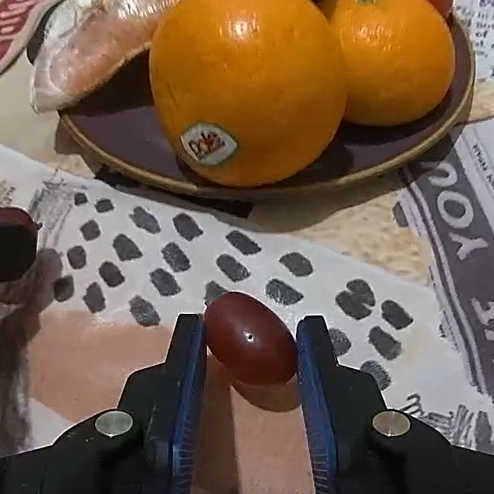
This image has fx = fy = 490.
- To pick up the dark red date near <248, 337>, how wide is it across?
- Around 1.9cm
- What is the maximum extent of the dark red date near <248, 337>?
- Around 2.8cm
- how far the dark round plate near <117, 124> from the dark red date near <248, 337>
- Around 10.9cm
- Report the depth value at the dark red date near <248, 337>.
- Around 12.2cm
